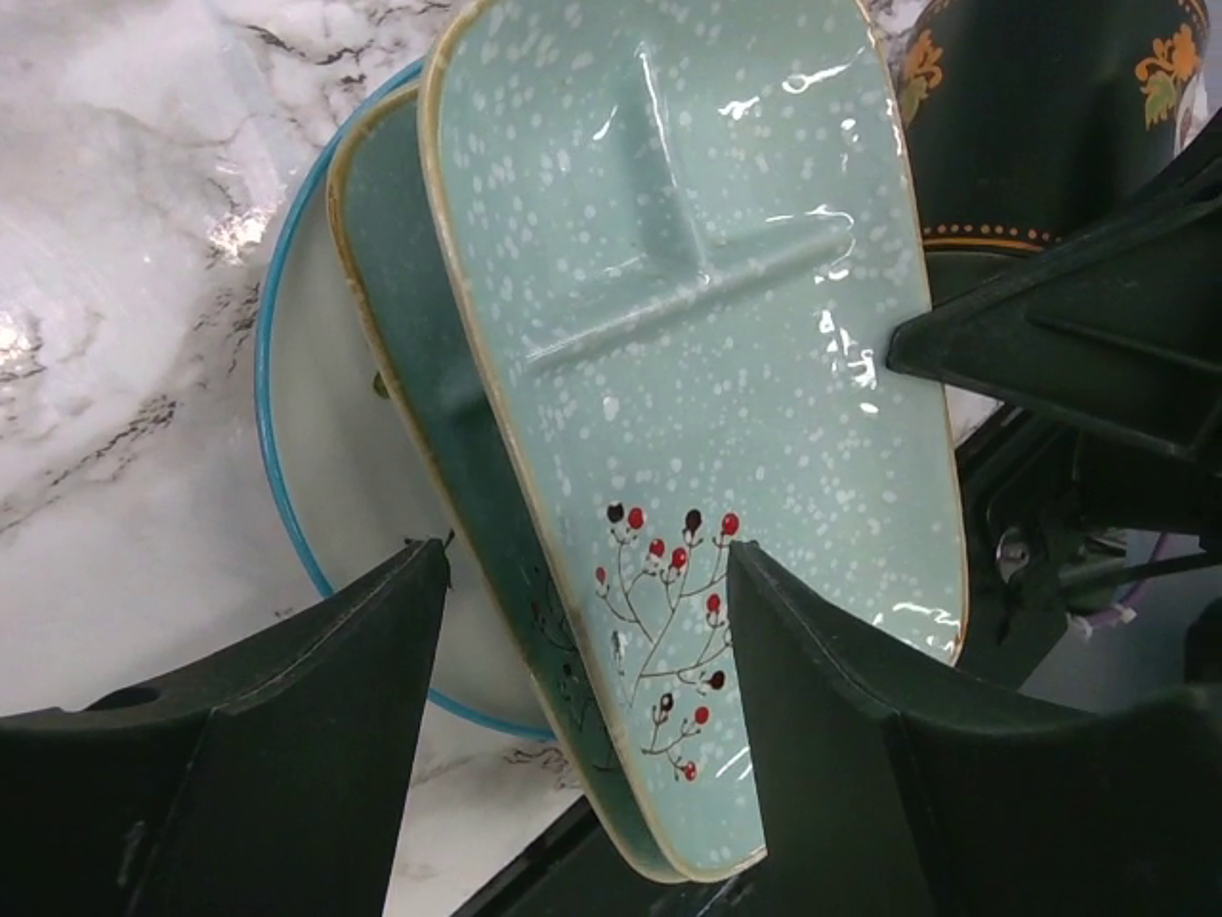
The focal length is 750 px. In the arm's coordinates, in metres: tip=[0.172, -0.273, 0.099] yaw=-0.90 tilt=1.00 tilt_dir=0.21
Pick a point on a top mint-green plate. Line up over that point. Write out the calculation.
Top mint-green plate: pixel (707, 325)
Where the gripper would land: (555, 555)
Gap right in the image ~ 0.048 m
Gap up in the image ~ 0.054 m
Image right, in the arm's axes = (cos(yaw), sin(yaw)) = (cos(-0.90), sin(-0.90)) = (0.622, -0.783)
Image up, in the arm's axes = (-sin(yaw), cos(yaw)) = (0.783, 0.622)
Move = gap right * image right + gap up * image up = 0.048 * (0.622, -0.783) + 0.054 * (0.783, 0.622) = (0.072, -0.004) m
Goal = tip + move = (0.172, -0.273) + (0.072, -0.004) = (0.244, -0.277) m
Distance to move = sqrt(0.072**2 + (-0.004)**2) = 0.072 m
Already lined up (within 0.02 m)? 0.072 >= 0.02, so no
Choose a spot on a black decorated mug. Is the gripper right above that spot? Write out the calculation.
Black decorated mug: pixel (1032, 115)
Where the gripper would land: (555, 555)
Gap right in the image ~ 0.166 m
Gap up in the image ~ 0.129 m
Image right, in the arm's axes = (cos(yaw), sin(yaw)) = (cos(-0.90), sin(-0.90)) = (0.622, -0.783)
Image up, in the arm's axes = (-sin(yaw), cos(yaw)) = (0.783, 0.622)
Move = gap right * image right + gap up * image up = 0.166 * (0.622, -0.783) + 0.129 * (0.783, 0.622) = (0.204, -0.050) m
Goal = tip + move = (0.172, -0.273) + (0.204, -0.050) = (0.376, -0.323) m
Distance to move = sqrt(0.204**2 + (-0.050)**2) = 0.210 m
Lined up (within 0.02 m)? 0.210 >= 0.02, so no
